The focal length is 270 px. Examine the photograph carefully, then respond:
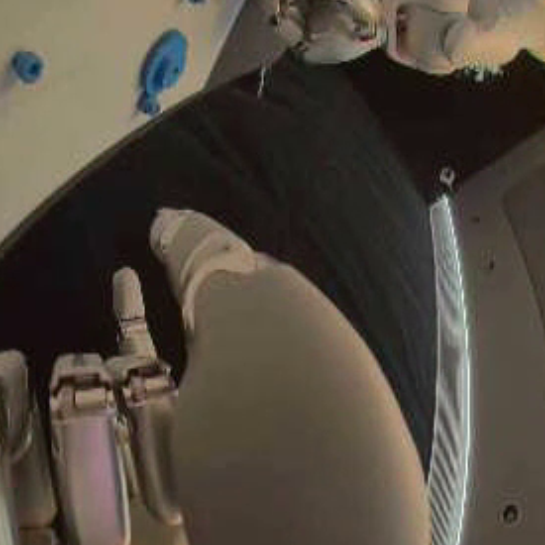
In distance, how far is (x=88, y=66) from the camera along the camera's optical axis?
0.15m

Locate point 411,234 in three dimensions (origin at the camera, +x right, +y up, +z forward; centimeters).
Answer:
(106.9, 25.4, 196.9)

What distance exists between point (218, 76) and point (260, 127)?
2.451 ft

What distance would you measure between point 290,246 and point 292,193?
222mm

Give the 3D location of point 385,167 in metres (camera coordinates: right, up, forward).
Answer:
(0.926, 0.686, 2.083)

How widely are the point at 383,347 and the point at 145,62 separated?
1265 mm

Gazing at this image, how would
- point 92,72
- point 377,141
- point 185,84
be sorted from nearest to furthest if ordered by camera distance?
1. point 92,72
2. point 185,84
3. point 377,141

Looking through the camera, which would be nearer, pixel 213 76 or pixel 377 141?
pixel 213 76

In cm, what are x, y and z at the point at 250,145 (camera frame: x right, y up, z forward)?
(-7.2, 40.4, 103.5)

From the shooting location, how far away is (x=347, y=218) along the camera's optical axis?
4.409 ft

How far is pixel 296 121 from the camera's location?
1.36m

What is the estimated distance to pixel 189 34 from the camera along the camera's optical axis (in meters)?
0.25

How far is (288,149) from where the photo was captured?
3.948 feet

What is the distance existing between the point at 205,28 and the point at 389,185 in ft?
6.56

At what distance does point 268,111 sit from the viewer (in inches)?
48.23

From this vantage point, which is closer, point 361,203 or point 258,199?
point 258,199

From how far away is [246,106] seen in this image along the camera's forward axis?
1.13m

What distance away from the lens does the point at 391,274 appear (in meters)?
1.49

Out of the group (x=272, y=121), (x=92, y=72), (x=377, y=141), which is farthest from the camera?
(x=377, y=141)

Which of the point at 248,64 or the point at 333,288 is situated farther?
the point at 333,288

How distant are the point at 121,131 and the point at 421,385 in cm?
165.4

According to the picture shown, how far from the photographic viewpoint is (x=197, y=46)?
283 millimetres

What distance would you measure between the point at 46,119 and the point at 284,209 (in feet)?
3.03
